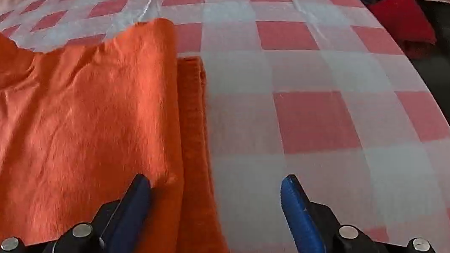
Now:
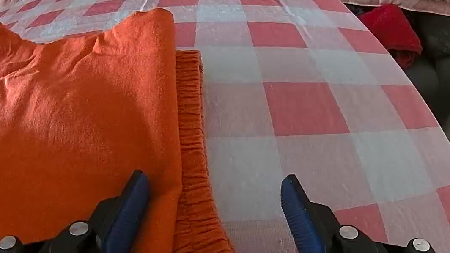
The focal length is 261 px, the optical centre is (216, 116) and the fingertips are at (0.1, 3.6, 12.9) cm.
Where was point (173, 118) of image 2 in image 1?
[175, 130]
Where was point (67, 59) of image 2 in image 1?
[66, 70]
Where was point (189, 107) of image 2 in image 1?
[191, 118]
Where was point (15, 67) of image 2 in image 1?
[14, 80]
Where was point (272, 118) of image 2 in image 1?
[281, 132]
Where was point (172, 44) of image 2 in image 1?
[174, 53]
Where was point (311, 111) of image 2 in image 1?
[322, 123]
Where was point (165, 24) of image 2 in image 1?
[166, 33]
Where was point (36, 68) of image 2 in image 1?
[36, 80]
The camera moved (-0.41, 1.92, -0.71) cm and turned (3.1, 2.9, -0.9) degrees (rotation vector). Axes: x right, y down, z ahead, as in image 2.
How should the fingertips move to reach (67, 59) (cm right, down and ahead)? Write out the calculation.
In image 1: (66, 70)
Lens distortion: too large to triangulate
Depth by eye ≈ 18.6 cm
Right of the camera ≈ -12.3 cm
Down from the camera ≈ -4.7 cm
Offset = (right, down, depth) - fingertips = (-12.3, -4.7, 18.6) - (0.1, 3.6, 12.9) = (-12.4, -8.3, 5.7) cm
Is that point where the fingertips would close? no
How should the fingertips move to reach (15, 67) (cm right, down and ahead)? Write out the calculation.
In image 1: (14, 80)
Lens distortion: too large to triangulate
Depth by eye ≈ 18.9 cm
Right of the camera ≈ -19.1 cm
Down from the camera ≈ -4.6 cm
Offset = (right, down, depth) - fingertips = (-19.1, -4.6, 18.9) - (0.1, 3.6, 12.9) = (-19.2, -8.2, 6.0) cm
Is that point where the fingertips would close? no
